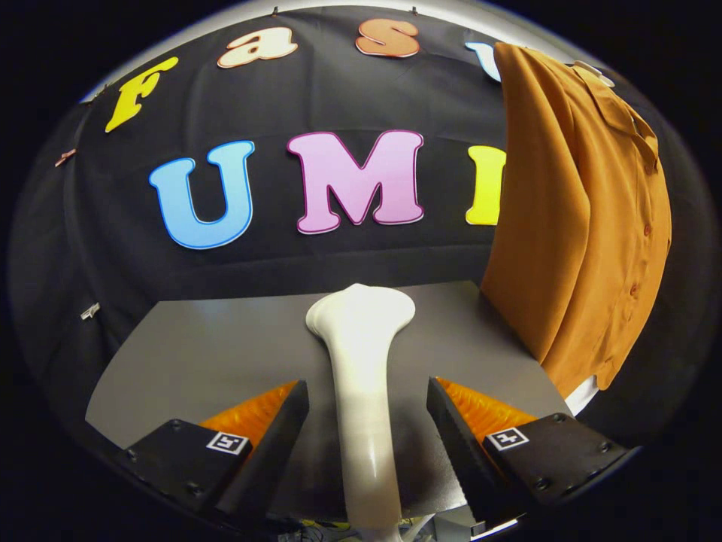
| the grey tabletop at pixel (219,361) z distance from camera (millimetres) | 224 |
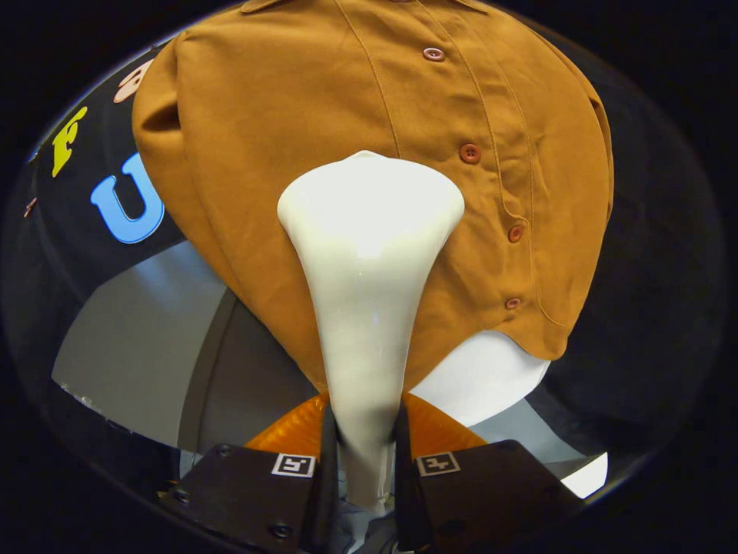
| point (209,161) z distance from camera (millimetres) | 130 |
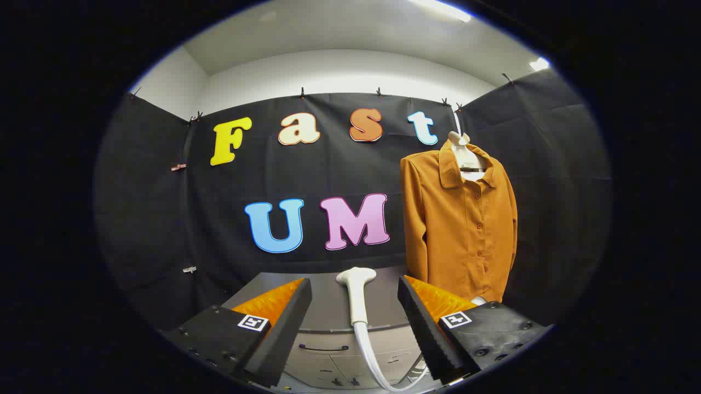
| the orange-brown shirt at pixel (460,219) z distance from camera (millimetres) | 454 |
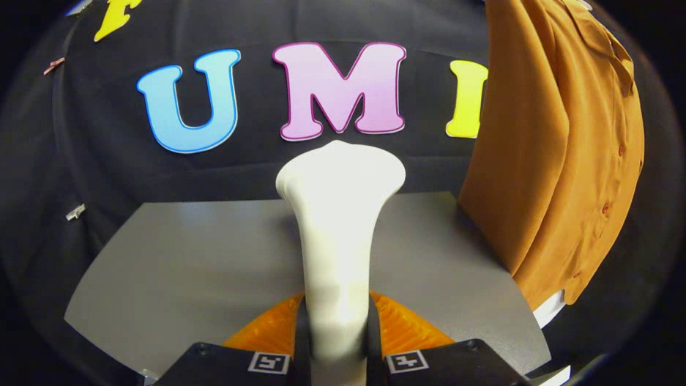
| point (472,280) z distance from camera (millimetres) | 202 |
